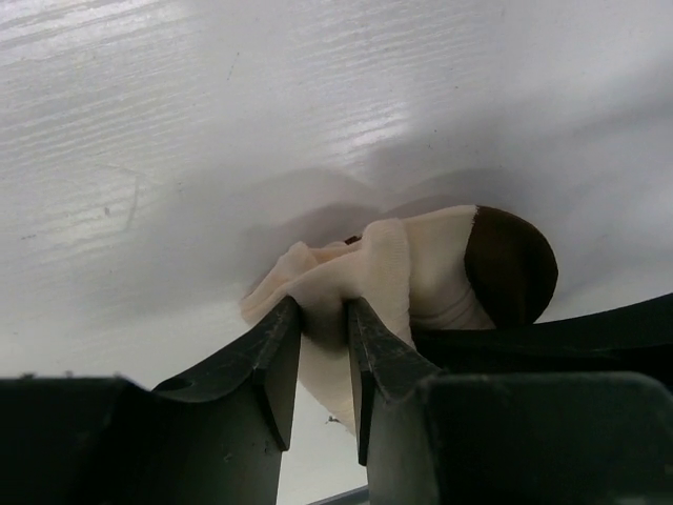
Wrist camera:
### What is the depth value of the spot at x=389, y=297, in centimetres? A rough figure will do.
16 centimetres.

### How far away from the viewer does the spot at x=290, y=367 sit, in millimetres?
130 millimetres.

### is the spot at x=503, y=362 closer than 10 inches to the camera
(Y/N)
Y.

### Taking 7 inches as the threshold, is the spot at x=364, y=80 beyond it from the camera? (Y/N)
N.

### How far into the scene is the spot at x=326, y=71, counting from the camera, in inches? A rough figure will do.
5 inches.

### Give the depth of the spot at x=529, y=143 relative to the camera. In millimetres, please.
160 millimetres.

